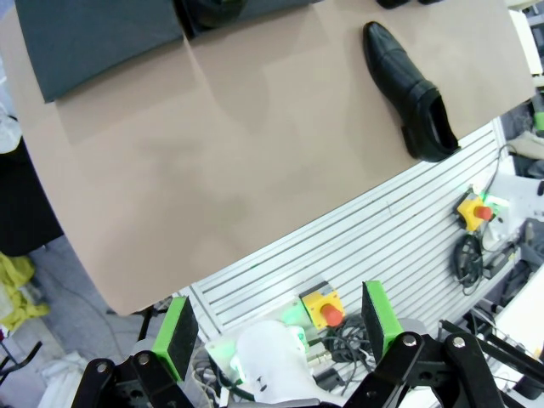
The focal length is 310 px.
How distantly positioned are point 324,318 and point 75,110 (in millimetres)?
622

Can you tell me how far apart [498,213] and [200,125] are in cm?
84.2

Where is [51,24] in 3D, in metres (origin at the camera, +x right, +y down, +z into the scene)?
(-0.301, -0.249, 0.277)

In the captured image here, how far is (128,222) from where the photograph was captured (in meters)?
0.434

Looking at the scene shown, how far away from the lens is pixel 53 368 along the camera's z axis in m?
1.233

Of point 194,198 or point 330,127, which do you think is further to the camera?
point 330,127

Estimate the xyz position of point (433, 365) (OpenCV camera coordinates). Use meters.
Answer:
(0.052, 0.052, 0.084)

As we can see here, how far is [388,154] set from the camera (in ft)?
1.731

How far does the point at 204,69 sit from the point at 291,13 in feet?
0.585

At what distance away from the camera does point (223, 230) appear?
47.5 centimetres

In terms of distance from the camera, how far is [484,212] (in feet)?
2.225

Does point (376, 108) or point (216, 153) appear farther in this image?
point (376, 108)

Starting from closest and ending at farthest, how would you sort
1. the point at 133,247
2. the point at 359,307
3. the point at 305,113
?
the point at 133,247 < the point at 305,113 < the point at 359,307

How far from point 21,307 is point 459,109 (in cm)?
177.9

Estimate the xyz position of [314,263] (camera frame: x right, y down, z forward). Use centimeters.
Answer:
(8.6, 12.2, 68.2)

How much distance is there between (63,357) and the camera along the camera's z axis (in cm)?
126.7

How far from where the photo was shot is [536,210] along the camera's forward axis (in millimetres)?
612

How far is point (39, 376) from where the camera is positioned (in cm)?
123.8

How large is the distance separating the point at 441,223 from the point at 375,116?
1.401ft

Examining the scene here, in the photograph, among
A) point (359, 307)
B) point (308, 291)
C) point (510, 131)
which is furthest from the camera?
point (510, 131)

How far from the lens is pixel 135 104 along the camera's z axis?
0.408m

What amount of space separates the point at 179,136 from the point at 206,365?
55.2cm

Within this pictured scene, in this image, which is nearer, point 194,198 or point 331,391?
point 194,198
